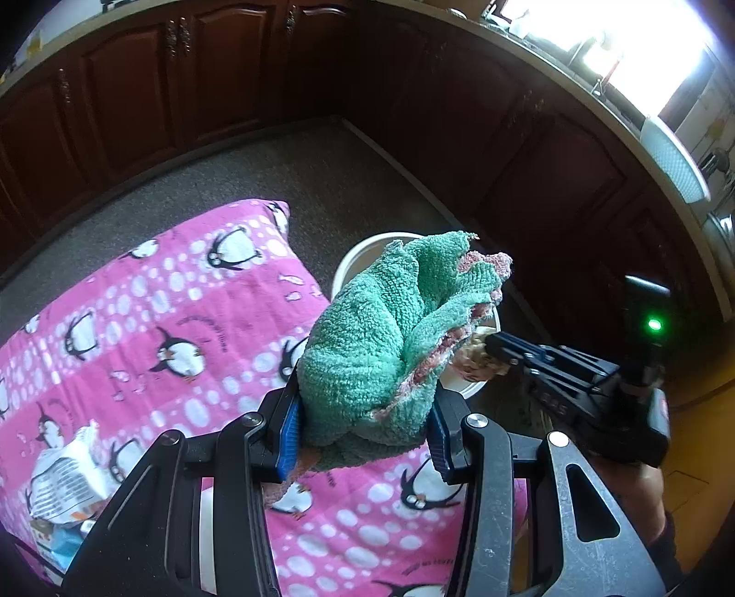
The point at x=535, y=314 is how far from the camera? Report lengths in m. 0.996 m
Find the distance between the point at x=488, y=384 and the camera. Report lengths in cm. 87.0 cm
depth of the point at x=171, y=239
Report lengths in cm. 24.7 cm
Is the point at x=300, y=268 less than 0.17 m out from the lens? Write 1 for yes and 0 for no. 0
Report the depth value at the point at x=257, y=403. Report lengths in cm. 20.5 cm
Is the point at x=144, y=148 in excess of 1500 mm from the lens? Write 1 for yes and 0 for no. 0
